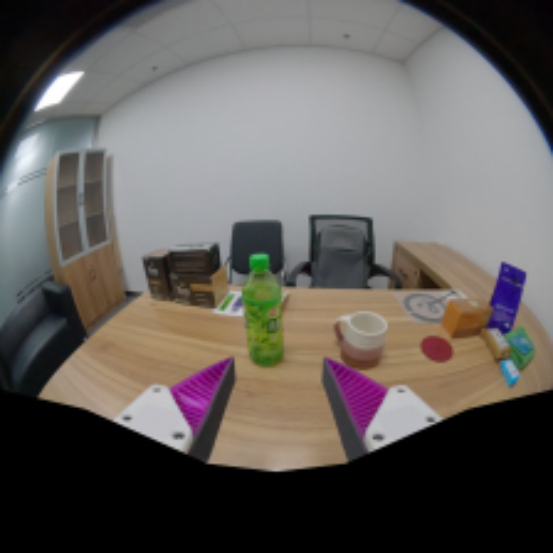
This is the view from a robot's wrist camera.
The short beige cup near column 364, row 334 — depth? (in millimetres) Looks like 376 mm.
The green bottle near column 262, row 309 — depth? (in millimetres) Looks like 386 mm.
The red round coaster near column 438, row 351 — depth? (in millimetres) Looks like 400 mm.
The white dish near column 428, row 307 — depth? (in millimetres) Looks like 574 mm.
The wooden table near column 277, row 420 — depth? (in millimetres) Looks like 310 mm.
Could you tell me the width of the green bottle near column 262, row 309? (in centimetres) I'd say 6.9 cm.
